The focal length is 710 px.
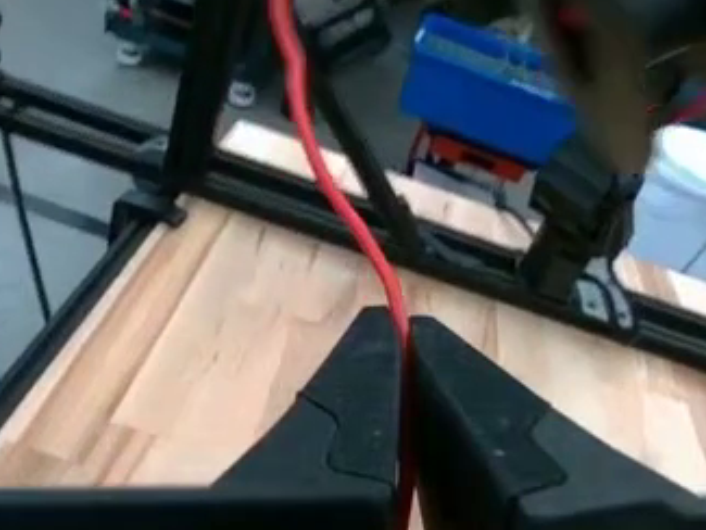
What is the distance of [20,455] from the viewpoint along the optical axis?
0.400 meters

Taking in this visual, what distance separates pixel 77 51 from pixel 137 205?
7.001ft

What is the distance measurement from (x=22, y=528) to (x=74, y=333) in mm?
482

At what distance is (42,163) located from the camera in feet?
6.170

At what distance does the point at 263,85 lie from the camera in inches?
102.13

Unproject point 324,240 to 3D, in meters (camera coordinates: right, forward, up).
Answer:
(-0.027, 0.665, 0.024)

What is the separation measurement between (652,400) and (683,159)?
123.2 cm

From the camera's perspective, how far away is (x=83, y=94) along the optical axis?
2.212 meters

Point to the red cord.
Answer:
[389,279]

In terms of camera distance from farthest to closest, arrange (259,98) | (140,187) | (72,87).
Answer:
(259,98), (72,87), (140,187)

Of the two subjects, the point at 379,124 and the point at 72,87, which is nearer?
the point at 72,87

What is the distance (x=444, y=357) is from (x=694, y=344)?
682mm

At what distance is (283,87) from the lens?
102.66 inches

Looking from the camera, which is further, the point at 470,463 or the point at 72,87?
the point at 72,87

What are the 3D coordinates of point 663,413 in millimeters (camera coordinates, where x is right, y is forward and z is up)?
(265, 615, -126)

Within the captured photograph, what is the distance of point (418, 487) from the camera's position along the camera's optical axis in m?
0.092

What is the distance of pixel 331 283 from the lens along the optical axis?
619 mm

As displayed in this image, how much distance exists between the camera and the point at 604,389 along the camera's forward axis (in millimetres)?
617
